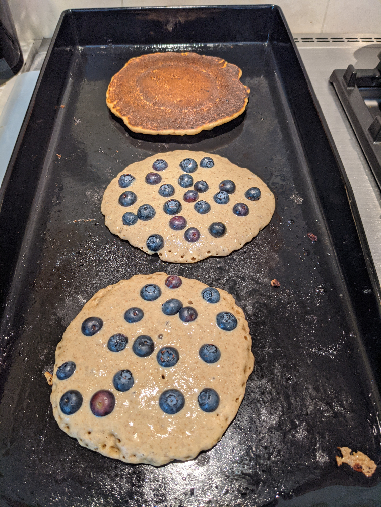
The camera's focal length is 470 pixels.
**Question:** which is deeper the browned pancake at 176,93 or the blueberry pancake at 152,368
**Answer:** The browned pancake

**Question:** Check whether the distance from the camera to the crumb on griddle at 357,461 is below 60 centimetres.
**Answer:** Yes

**Question:** For this image, is the spot at pixel 93,40 less than 27 centimetres away from the camera?
**Answer:** No

